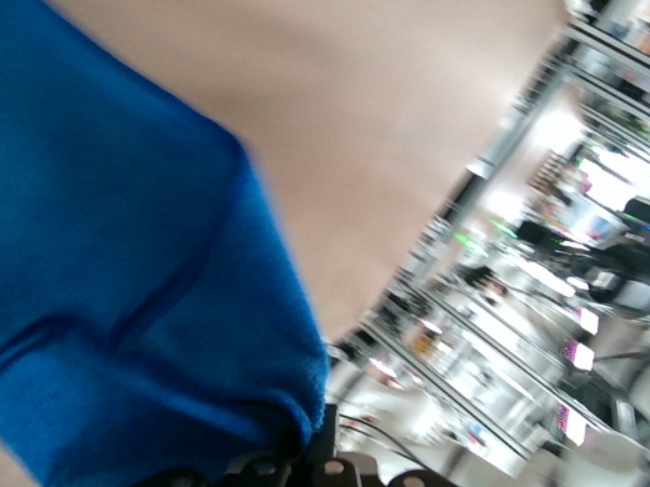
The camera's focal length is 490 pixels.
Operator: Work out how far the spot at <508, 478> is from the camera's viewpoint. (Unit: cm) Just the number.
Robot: 79.8
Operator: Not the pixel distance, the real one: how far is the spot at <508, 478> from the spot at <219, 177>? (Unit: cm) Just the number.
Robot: 82.1
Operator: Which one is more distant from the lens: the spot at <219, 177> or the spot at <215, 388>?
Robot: spot at <219, 177>
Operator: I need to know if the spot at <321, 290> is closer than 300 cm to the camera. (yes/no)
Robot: Yes
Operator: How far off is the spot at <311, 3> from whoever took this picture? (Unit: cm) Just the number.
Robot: 51.1
